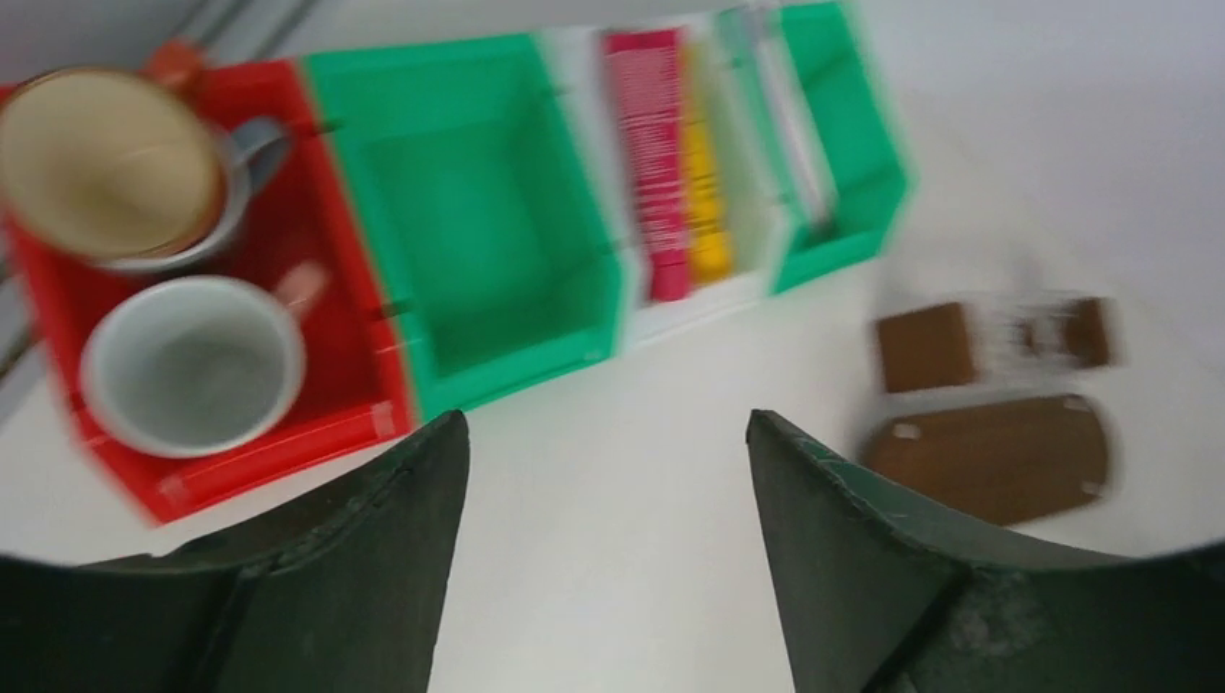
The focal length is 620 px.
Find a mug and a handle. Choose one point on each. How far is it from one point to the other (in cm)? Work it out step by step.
Mug: pixel (192, 360), depth: about 29.1 cm
Handle: pixel (262, 137), depth: about 27.5 cm
Difference across the image: about 10.8 cm
Depth difference = 29.1 - 27.5 = 1.6 cm
Distance = sqrt(difference across the image^2 + depth difference^2) = sqrt(10.8^2 + 1.6^2) = 10.9 cm
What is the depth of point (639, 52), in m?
0.338
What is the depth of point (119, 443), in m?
0.235
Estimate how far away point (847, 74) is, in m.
0.442
